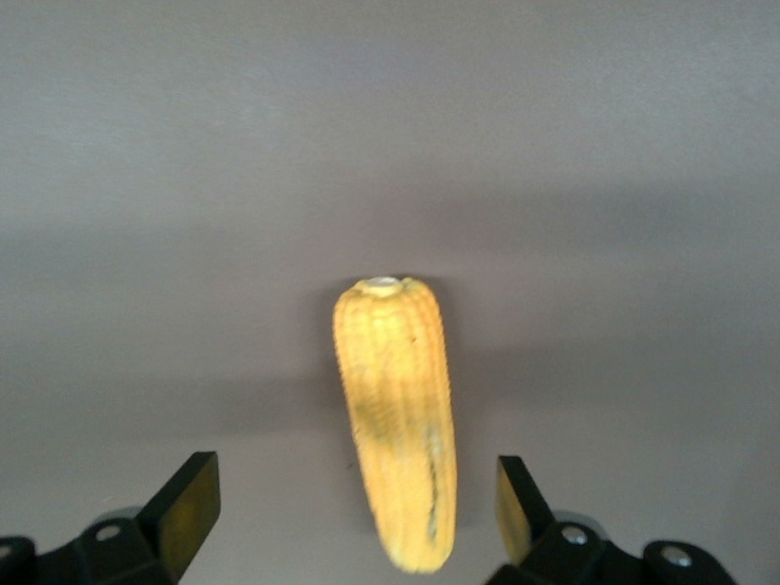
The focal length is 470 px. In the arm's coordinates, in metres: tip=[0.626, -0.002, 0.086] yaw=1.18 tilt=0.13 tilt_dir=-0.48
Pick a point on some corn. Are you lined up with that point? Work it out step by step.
Corn: at (397, 402)
Where the gripper would land: (368, 404)
Error right in the picture: about 0.013 m
Error up in the picture: about 0.002 m
Picture right, in the arm's axes = (cos(yaw), sin(yaw)) = (cos(1.18), sin(1.18)) = (0.381, 0.925)
Picture up, in the arm's axes = (-sin(yaw), cos(yaw)) = (-0.925, 0.381)
Move = error right * picture right + error up * picture up = 0.013 * (0.381, 0.925) + 0.002 * (-0.925, 0.381) = (0.003, 0.013) m
New position = tip + move = (0.626, -0.002) + (0.003, 0.013) = (0.629, 0.011) m
Length of the move = sqrt(0.003^2 + 0.013^2) = 0.013 m
Lined up (within 0.02 m)? 0.013 < 0.02, so yes
